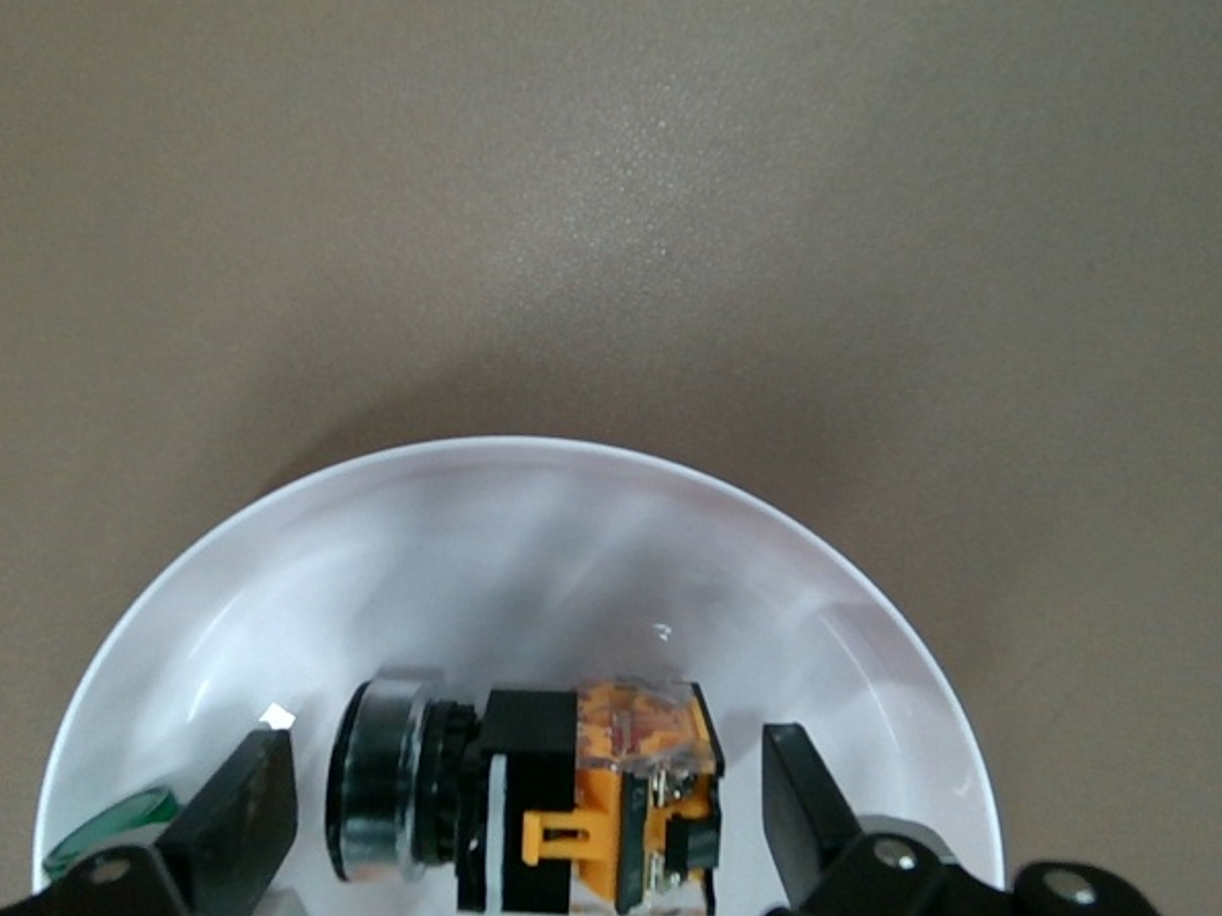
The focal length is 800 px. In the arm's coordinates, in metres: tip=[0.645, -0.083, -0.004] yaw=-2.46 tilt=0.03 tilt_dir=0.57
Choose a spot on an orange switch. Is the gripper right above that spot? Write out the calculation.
Orange switch: at (535, 804)
Going straight down, the gripper lands at: (527, 740)
Gap right in the image: about 0.004 m
Gap up in the image: about 0.003 m
Image right, in the arm's axes = (cos(yaw), sin(yaw)) = (cos(-2.46), sin(-2.46)) = (-0.777, -0.630)
Image up, in the arm's axes = (-sin(yaw), cos(yaw)) = (0.630, -0.777)
Move = gap right * image right + gap up * image up = 0.004 * (-0.777, -0.630) + 0.003 * (0.630, -0.777) = (-0.001, -0.005) m
Goal = tip + move = (0.645, -0.083) + (-0.001, -0.005) = (0.644, -0.088) m
Distance to move = sqrt((-0.001)^2 + (-0.005)^2) = 0.005 m
Lined up (within 0.02 m)? 0.005 < 0.02, so yes
